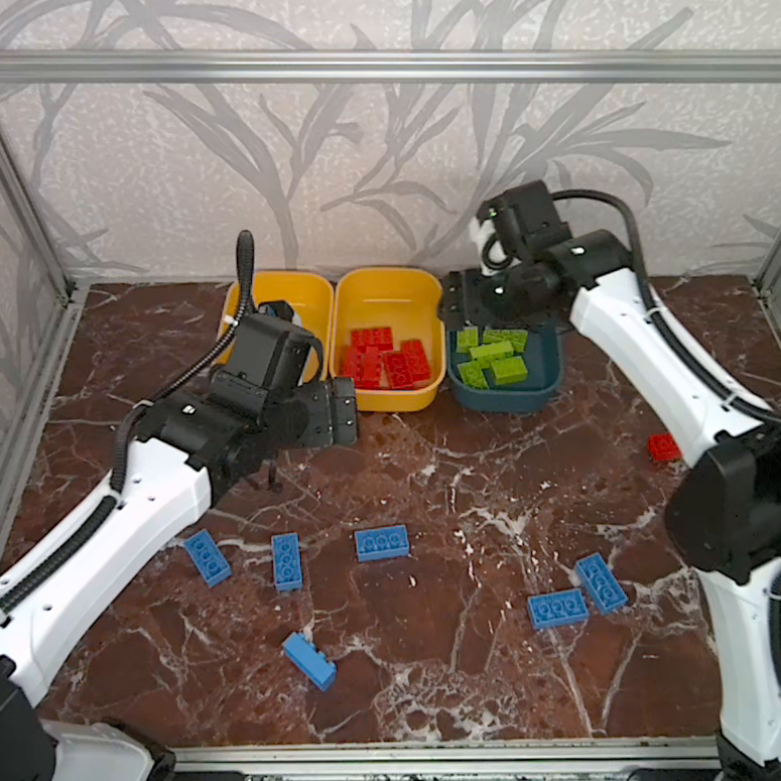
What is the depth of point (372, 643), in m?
0.860
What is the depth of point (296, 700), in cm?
82.1
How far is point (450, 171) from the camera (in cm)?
111.7
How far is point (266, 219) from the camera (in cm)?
118.1
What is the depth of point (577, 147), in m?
1.080
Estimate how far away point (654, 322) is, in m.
0.618
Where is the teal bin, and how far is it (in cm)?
(526, 397), 108.0 cm
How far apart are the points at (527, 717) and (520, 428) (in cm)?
37.8
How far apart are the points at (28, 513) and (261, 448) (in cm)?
54.2
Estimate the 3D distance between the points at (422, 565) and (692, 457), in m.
0.439
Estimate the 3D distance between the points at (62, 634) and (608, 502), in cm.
72.4
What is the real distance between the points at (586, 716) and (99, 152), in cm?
97.2
